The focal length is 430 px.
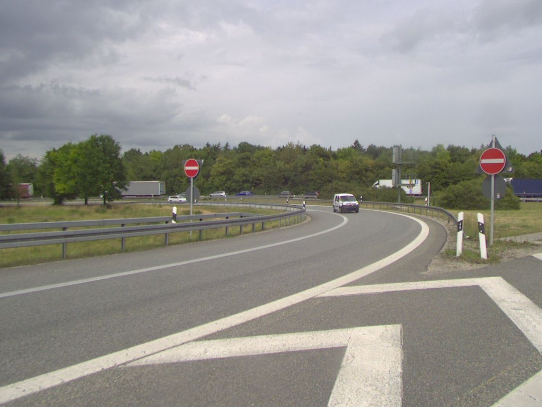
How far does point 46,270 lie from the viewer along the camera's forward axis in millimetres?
9192

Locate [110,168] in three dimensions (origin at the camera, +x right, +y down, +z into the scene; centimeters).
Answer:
(-2724, -568, 7370)

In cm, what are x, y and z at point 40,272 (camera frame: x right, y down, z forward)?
(-478, 137, 902)

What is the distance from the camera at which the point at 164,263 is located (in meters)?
10.1

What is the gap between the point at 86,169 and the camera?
73.2 meters

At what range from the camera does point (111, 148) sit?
7432 centimetres

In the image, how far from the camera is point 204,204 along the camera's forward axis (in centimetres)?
7312

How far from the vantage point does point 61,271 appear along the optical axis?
8964 mm

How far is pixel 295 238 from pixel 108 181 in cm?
6398

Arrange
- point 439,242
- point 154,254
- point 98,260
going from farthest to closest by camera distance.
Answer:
point 439,242, point 154,254, point 98,260

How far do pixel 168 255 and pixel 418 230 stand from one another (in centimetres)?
1096

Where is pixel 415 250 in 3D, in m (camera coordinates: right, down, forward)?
(3.76, 1.18, 11.30)

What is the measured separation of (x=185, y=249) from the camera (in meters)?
13.0

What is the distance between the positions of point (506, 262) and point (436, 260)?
140cm

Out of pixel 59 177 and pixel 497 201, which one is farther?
pixel 59 177

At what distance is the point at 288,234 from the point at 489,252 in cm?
880

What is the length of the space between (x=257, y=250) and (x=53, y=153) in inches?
3014

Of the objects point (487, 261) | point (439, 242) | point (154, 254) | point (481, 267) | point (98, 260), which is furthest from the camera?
point (439, 242)

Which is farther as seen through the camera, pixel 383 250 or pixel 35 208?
pixel 35 208

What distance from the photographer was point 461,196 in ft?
147

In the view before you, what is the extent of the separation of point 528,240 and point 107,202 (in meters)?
73.8

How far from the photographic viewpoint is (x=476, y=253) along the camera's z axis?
33.9 feet

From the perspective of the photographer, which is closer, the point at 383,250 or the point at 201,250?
the point at 383,250
